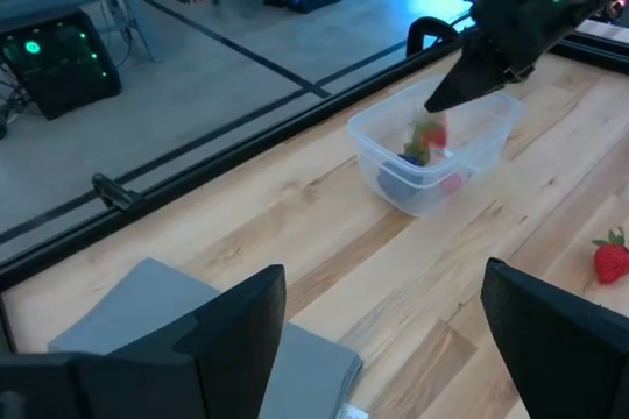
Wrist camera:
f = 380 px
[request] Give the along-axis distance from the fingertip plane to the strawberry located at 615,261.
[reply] Moving straight along its axis, the tool tip reaches the level of the strawberry located at 615,261 after 20.6 cm.
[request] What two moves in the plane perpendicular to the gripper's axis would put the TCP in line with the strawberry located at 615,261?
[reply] To center the strawberry located at 615,261 on the tool axis, the gripper moves 23.2 cm right and 10.0 cm down.
